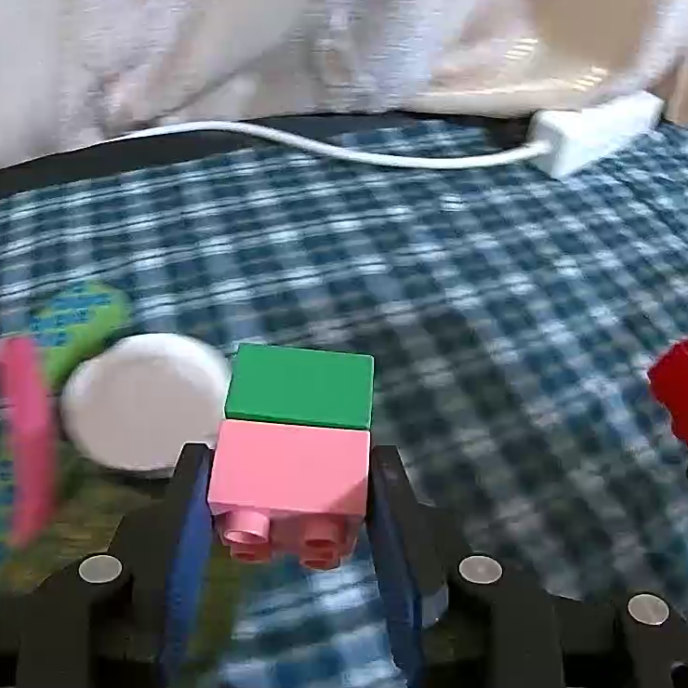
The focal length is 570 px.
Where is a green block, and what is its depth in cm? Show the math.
Position in the image: (312, 388)
Edges: (231, 380), (372, 393)
Span in the image = sqrt((372 - 231)**2 + (393 - 380)**2) = 142 px
Physical span ~ 3.0 cm
Depth = focal length * physical span / span in the image = 570 * 3.0 / 142 = 12.0 cm
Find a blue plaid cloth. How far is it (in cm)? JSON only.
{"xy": [514, 304], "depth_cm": 28.8}
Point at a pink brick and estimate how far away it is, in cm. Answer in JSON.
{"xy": [286, 488], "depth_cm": 10.7}
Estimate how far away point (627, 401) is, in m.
0.240
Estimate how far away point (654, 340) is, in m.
0.269
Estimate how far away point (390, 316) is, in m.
0.281
